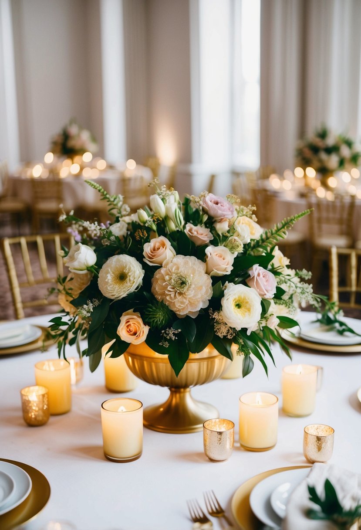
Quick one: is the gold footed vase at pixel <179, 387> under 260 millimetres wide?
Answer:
yes
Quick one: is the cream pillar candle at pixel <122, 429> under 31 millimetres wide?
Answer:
no
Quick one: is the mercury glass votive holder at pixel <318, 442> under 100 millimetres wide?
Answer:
yes
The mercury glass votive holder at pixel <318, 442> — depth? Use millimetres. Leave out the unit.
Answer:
1603
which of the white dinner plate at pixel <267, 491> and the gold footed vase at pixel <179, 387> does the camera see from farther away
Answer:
gold footed vase
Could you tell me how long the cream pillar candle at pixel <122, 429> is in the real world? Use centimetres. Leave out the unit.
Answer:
11.6
